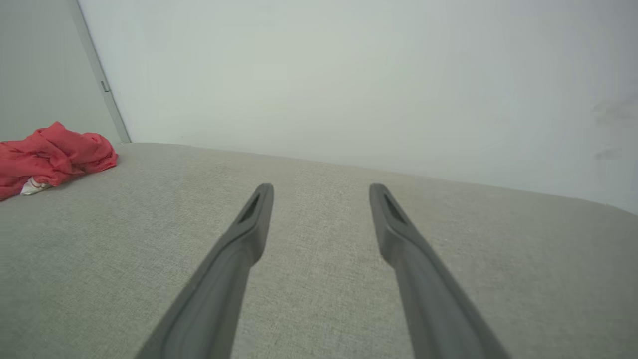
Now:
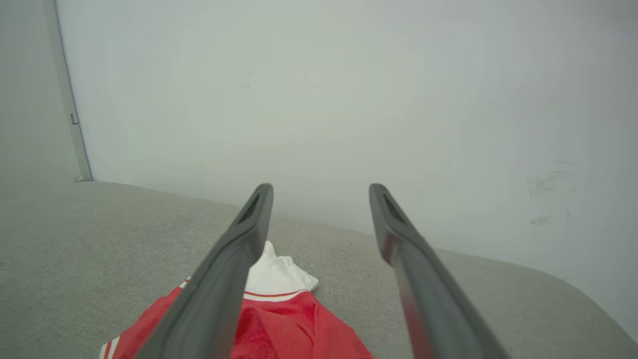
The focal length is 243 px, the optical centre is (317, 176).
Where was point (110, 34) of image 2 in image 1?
out of view
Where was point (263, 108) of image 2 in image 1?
[288, 49]
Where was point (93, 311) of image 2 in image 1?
[147, 249]
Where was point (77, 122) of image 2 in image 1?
[108, 90]
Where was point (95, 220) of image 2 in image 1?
[139, 173]
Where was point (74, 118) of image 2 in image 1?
[105, 86]
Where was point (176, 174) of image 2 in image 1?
[208, 131]
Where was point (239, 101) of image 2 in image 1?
[262, 44]
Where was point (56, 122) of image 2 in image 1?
[89, 91]
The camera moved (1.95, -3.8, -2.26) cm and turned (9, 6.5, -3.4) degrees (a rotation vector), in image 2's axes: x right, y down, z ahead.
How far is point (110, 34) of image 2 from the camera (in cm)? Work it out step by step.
Same point in image 1: out of view, so can't triangulate
Depth: about 66.9 cm
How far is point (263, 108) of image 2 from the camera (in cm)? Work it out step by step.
Same point in image 1: (288, 49)
Lens distortion: small
With the camera's turn undone = (288, 49) rotated by (-9, -6.5, 3.4) degrees = (269, 90)
Parallax in y = 90 - 108 = -18 px
Pixels from centre = 90 - 176 = -86 px
Depth = (focal length * move down - pixels from centre * move ahead) / parallax = (243 * (-3.8) - (-86) * (-2.26)) / (-18) = (-923.4 - 194.36) / (-18) = -1117.76 / (-18) = 62.1 cm
